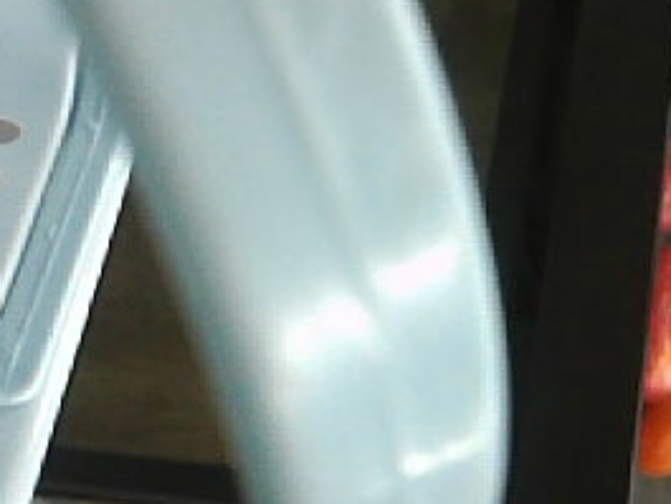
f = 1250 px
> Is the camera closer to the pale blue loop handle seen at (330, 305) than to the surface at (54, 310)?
Yes.
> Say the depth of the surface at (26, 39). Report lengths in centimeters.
30.9 centimeters.
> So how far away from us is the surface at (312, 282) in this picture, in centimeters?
6.6 centimeters.
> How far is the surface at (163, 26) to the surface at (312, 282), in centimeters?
1.5 centimeters.
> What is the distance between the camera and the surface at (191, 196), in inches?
2.5 inches.
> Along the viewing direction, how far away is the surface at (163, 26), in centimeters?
6.2 centimeters.
